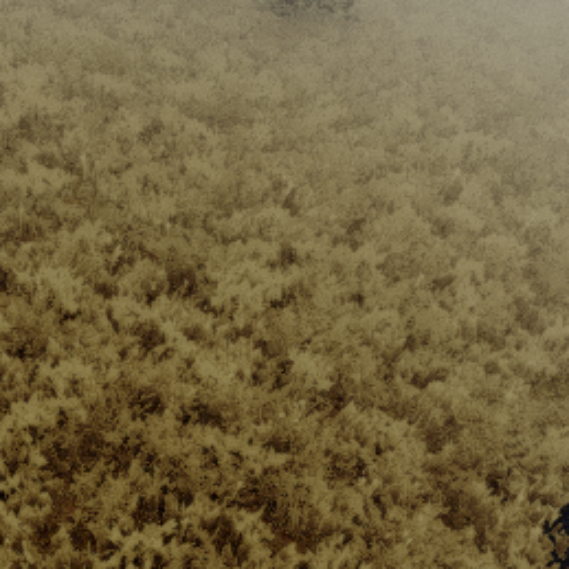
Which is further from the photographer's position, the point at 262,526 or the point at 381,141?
the point at 381,141

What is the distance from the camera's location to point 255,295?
710cm

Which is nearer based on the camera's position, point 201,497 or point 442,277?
point 201,497

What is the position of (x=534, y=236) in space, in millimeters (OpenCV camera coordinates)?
(3339, -662, 10336)

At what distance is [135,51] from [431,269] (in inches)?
255

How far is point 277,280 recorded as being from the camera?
7.28 meters

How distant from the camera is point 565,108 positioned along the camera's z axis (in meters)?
14.6

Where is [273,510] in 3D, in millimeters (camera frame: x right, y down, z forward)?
(-120, 1821, 5689)

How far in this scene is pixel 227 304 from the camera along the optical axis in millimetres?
6975

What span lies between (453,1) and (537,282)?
12.9m

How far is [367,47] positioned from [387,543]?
11.8 m

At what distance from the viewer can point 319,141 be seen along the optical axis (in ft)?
35.7

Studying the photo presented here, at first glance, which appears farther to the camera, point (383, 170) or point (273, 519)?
point (383, 170)

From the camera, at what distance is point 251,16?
1493cm

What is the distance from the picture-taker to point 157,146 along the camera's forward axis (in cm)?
961

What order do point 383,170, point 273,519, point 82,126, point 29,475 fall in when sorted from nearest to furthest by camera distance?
1. point 29,475
2. point 273,519
3. point 82,126
4. point 383,170

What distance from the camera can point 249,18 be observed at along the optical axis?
1470 centimetres

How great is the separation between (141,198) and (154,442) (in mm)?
3850

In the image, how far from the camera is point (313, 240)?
27.8 feet

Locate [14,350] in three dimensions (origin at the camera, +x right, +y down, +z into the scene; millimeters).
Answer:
(-2386, 577, 5876)

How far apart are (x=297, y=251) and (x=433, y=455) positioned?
303 centimetres

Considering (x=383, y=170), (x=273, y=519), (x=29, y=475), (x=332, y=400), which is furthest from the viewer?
(x=383, y=170)

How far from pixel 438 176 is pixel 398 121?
126 centimetres
